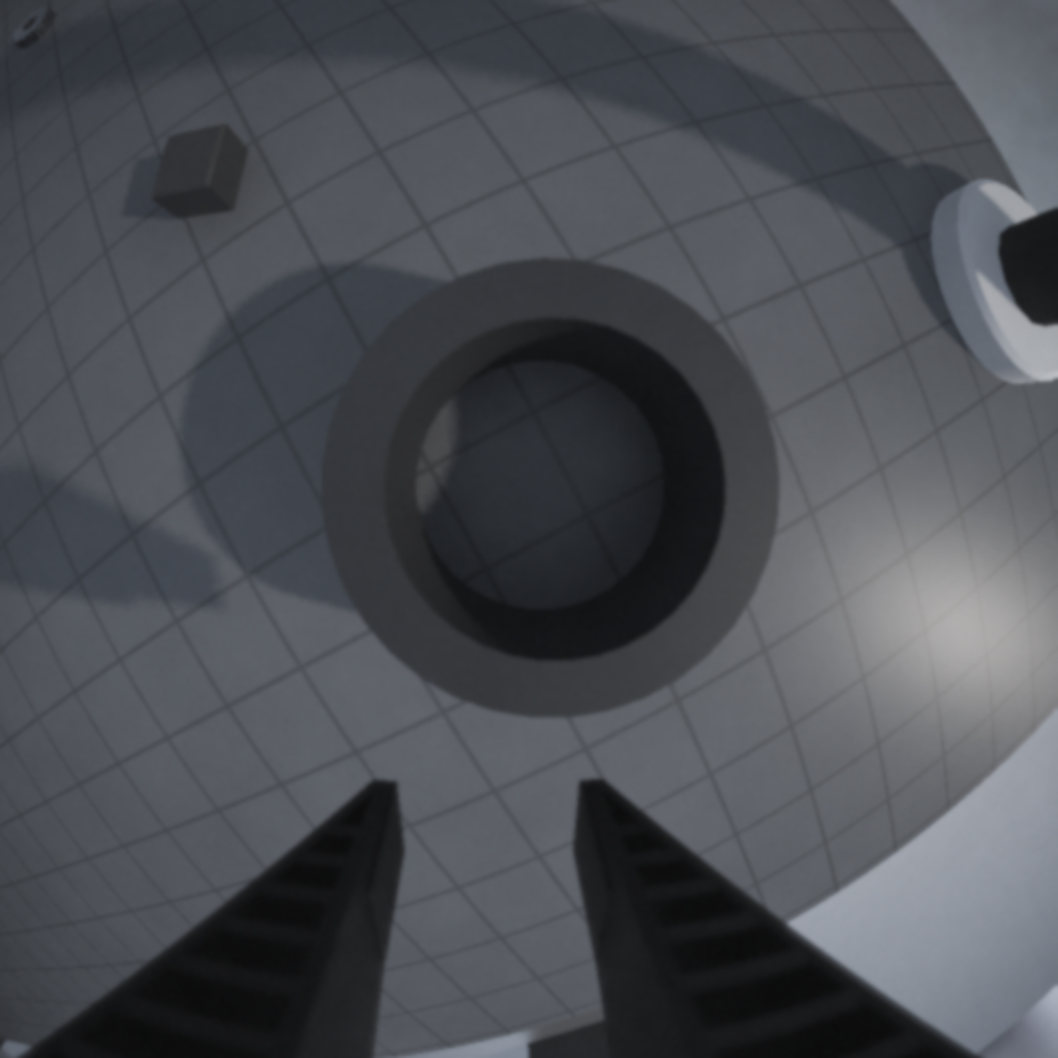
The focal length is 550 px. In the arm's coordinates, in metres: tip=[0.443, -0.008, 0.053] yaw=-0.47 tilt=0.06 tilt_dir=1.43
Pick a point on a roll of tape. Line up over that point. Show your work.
Roll of tape: pixel (685, 545)
Where the gripper would land: (492, 669)
Offset right in the image ≈ 0.051 m
Offset up in the image ≈ 0.044 m
Image right, in the arm's axes = (cos(yaw), sin(yaw)) = (cos(-0.47), sin(-0.47)) = (0.892, -0.453)
Image up, in the arm's axes = (-sin(yaw), cos(yaw)) = (0.453, 0.892)
Move = offset right × image right + offset up × image up = 0.051 × (0.892, -0.453) + 0.044 × (0.453, 0.892) = (0.065, 0.016) m
Target = tip + move = (0.443, -0.008) + (0.065, 0.016) = (0.508, 0.008) m
Length of the move = √(0.065² + 0.016²) = 0.067 m
Lined up already (within 0.02 m)? 0.067 ≥ 0.02, so no
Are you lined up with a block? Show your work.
Block: pixel (200, 172)
Where the gripper would land: (492, 669)
Offset right in the image ≈ -0.092 m
Offset up in the image ≈ 0.163 m
Image right, in the arm's axes = (cos(yaw), sin(yaw)) = (cos(-0.47), sin(-0.47)) = (0.892, -0.453)
Image up, in the arm's axes = (-sin(yaw), cos(yaw)) = (0.453, 0.892)
Move = offset right × image right + offset up × image up = -0.092 × (0.892, -0.453) + 0.163 × (0.453, 0.892) = (-0.008, 0.187) m
Target = tip + move = (0.443, -0.008) + (-0.008, 0.187) = (0.435, 0.179) m
Length of the move = √((-0.008)² + 0.187²) = 0.187 m
Lined up (within 0.02 m)? 0.187 ≥ 0.02, so no
